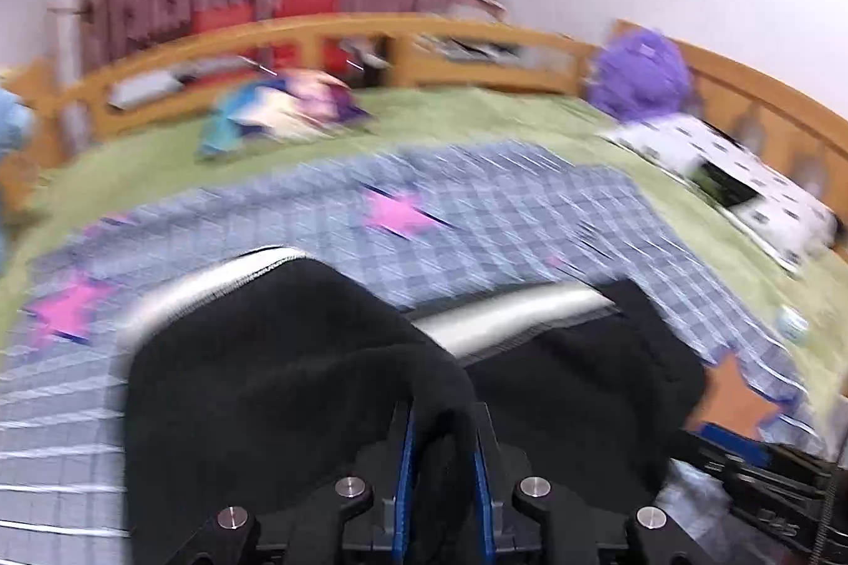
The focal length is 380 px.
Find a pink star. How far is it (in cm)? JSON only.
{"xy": [399, 215], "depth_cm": 49.1}
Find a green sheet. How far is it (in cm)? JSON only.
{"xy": [142, 168], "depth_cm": 61.5}
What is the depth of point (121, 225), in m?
0.427
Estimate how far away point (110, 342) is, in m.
0.299
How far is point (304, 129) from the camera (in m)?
0.683
